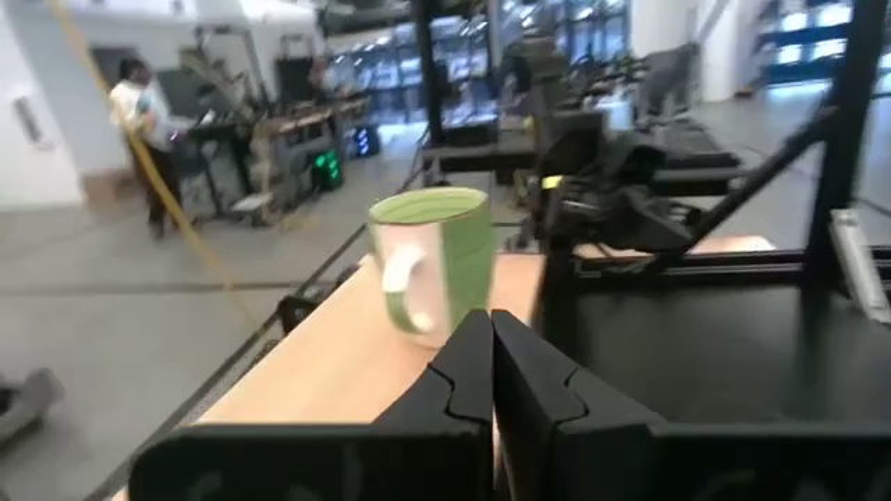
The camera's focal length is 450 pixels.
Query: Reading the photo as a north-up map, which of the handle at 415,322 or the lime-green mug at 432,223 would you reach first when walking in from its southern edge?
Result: the handle
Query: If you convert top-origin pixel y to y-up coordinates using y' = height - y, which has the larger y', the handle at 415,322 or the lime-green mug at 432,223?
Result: the lime-green mug
